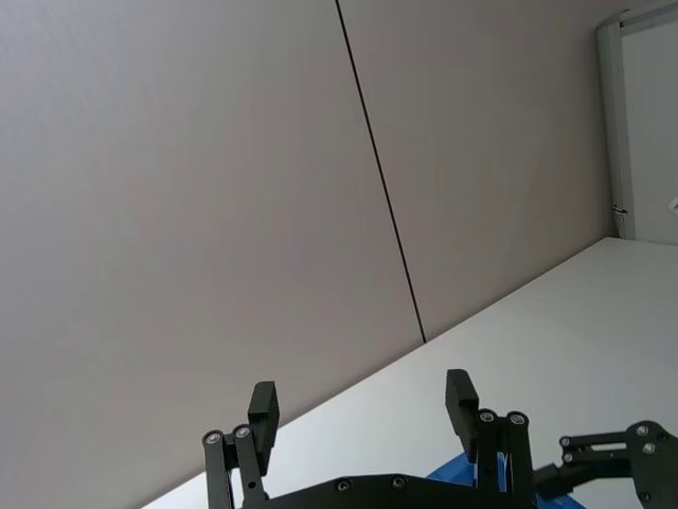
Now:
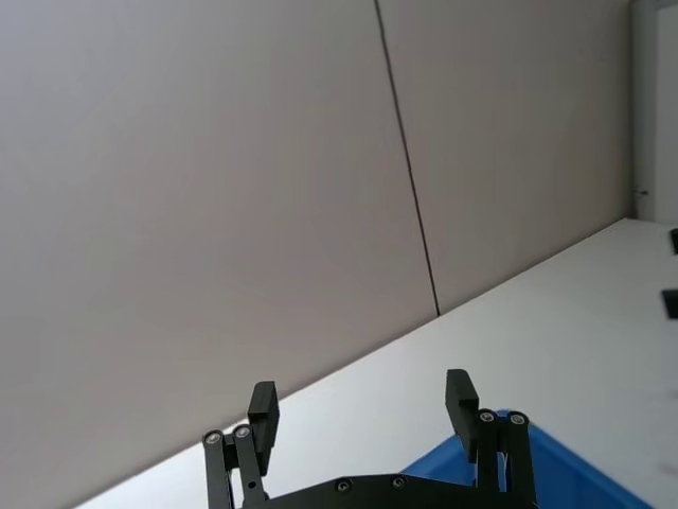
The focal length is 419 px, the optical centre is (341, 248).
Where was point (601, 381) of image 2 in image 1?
[588, 402]
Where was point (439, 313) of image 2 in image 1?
[425, 340]
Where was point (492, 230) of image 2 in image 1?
[476, 253]
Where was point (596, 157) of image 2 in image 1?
[575, 178]
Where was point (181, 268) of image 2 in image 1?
[165, 303]
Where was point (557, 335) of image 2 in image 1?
[545, 357]
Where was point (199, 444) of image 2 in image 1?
[186, 484]
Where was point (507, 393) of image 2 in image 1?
hidden
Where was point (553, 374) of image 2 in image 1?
[541, 397]
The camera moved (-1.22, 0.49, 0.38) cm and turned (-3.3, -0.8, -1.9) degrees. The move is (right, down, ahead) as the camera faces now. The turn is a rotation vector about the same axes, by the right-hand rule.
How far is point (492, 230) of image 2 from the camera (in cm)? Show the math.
In image 1: (476, 253)
Lens distortion: small
Corrected for the turn = (476, 253) rotated by (3.3, 0.8, 1.9) degrees = (483, 233)
Parallax in x = 483 - 492 = -9 px, too small to triangulate
Estimated depth ≈ 61.7 cm
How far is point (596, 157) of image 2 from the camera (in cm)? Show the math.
In image 1: (575, 178)
Lens distortion: small
Corrected for the turn = (575, 178) rotated by (3.3, 0.8, 1.9) degrees = (588, 160)
Parallax in x = 588 - 596 = -8 px, too small to triangulate
Estimated depth ≈ 67.4 cm
